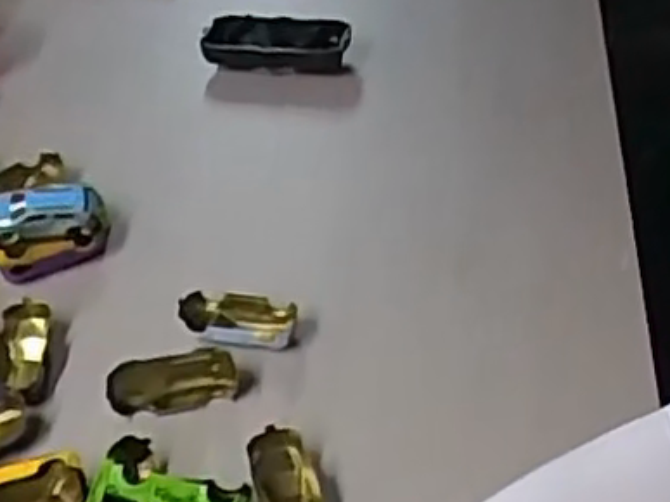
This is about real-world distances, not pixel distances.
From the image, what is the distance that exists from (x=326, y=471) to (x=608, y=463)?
0.152 m

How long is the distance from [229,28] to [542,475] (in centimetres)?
46.1

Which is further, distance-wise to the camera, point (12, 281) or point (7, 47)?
point (7, 47)

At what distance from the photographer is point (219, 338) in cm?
58.1

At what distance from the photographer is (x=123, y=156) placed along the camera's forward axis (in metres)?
0.765

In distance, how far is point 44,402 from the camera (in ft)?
1.874

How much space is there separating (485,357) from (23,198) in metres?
0.286

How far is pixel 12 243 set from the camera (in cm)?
64.0

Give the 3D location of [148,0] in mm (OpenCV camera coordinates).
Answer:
(-152, -203, 872)

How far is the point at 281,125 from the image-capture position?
30.08 inches

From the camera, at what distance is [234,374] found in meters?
0.568

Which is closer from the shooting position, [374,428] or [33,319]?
[374,428]

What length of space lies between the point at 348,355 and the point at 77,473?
0.152 metres

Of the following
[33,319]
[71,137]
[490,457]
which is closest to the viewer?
[490,457]

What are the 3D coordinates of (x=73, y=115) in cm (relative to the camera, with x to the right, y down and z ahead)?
(-18.2, -9.5, 75.4)

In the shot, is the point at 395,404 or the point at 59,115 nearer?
the point at 395,404

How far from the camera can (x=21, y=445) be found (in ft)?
1.785

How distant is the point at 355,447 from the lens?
533 mm

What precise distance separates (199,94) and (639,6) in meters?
0.684

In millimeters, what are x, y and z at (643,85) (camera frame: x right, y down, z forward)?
(386, -207, 1315)

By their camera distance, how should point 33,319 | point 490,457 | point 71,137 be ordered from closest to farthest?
point 490,457, point 33,319, point 71,137

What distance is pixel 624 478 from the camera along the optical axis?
41.1cm

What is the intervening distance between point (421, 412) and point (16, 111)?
38.5 cm
